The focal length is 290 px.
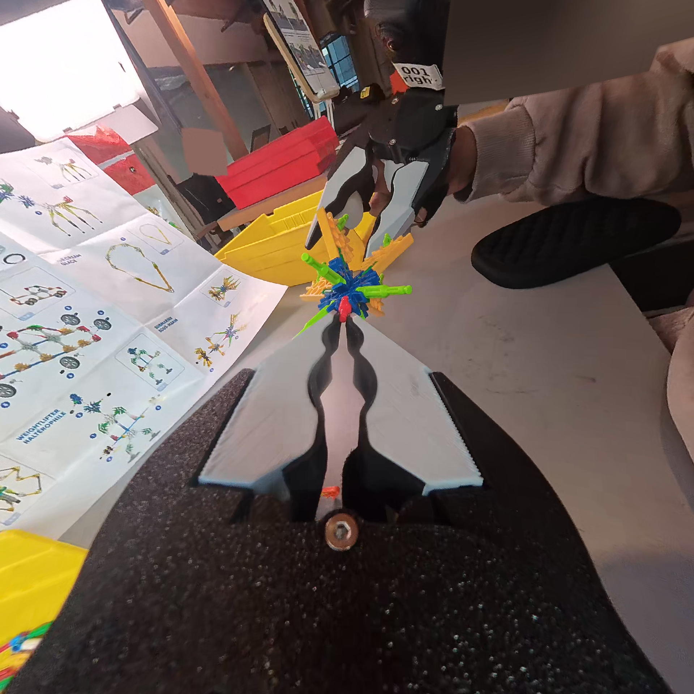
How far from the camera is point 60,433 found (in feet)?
1.13

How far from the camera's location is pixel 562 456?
0.18 metres

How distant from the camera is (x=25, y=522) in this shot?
0.33m

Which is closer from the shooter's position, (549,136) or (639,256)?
(549,136)

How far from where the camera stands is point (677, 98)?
0.823ft

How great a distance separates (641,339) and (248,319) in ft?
1.51

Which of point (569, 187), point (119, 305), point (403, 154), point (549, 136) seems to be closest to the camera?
point (403, 154)

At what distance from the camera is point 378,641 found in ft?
0.13

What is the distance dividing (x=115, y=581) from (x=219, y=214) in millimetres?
3479

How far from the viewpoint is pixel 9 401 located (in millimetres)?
310

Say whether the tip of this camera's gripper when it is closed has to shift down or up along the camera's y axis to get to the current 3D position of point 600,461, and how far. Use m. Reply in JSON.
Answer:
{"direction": "down", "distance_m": 0.084}

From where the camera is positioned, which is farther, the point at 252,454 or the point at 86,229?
the point at 86,229

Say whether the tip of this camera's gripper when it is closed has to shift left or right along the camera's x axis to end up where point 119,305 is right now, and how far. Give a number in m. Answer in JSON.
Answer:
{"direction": "left", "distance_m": 0.311}

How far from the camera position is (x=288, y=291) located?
0.56 metres

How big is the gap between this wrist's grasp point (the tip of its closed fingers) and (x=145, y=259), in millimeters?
457

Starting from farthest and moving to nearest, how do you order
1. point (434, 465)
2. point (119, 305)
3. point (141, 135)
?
point (141, 135) → point (119, 305) → point (434, 465)

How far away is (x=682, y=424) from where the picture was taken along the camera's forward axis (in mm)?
169

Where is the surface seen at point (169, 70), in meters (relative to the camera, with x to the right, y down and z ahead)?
(-2.386, -3.712, 3.911)

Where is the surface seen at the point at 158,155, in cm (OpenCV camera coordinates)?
(-236.6, -240.2, 365.4)

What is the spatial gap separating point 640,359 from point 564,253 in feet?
0.44

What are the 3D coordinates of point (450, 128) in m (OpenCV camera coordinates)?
(0.085, -0.178, 0.238)

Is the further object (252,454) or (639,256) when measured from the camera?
(639,256)

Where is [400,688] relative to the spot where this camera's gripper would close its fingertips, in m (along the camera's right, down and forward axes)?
(0.007, 0.058, -0.116)

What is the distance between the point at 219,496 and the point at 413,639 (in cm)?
4.3

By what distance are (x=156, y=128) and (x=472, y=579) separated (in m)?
0.82

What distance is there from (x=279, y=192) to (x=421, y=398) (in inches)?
32.42

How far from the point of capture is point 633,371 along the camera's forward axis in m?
0.21
